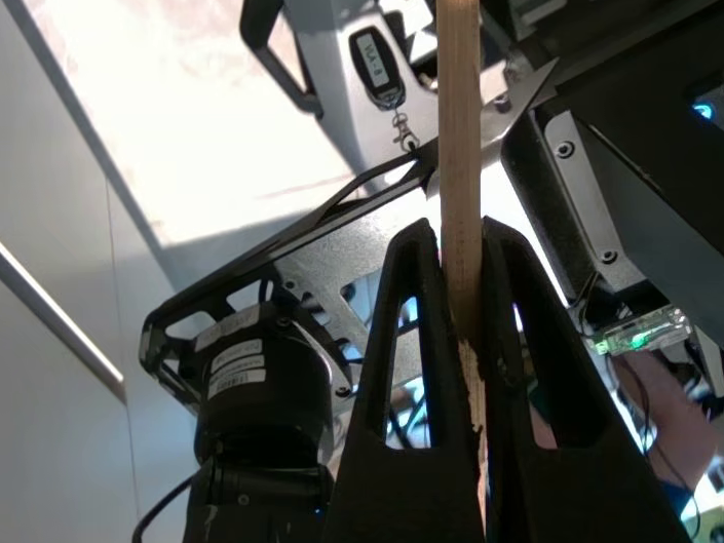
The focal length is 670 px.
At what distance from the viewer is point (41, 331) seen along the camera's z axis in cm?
59.8

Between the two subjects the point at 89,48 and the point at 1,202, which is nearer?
the point at 1,202

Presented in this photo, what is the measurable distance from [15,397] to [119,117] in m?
0.611

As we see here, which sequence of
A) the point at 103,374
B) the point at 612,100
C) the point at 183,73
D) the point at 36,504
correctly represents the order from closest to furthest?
the point at 612,100, the point at 36,504, the point at 103,374, the point at 183,73

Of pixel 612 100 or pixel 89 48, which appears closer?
pixel 612 100

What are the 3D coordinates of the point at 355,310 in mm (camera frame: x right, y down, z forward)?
(-5, 27, 457)

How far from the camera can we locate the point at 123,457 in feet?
2.312

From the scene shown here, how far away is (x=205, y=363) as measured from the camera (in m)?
0.452

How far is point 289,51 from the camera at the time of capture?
71.3cm

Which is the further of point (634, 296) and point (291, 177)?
point (291, 177)

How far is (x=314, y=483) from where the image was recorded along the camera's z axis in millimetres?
376

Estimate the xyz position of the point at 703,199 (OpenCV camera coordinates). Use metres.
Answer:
(0.145, -0.031, 0.275)

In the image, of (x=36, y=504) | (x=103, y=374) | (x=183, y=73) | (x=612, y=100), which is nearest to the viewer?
(x=612, y=100)

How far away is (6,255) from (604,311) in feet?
1.588

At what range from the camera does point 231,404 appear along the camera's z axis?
400 millimetres

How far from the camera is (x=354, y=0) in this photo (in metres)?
0.648

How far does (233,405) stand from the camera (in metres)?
0.399

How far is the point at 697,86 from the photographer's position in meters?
0.336

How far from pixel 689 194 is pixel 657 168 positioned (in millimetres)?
26

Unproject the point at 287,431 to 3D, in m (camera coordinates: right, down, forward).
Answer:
(-0.044, 0.094, 0.393)

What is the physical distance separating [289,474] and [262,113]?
2.648ft

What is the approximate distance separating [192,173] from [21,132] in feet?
1.474

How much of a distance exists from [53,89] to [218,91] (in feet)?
0.783
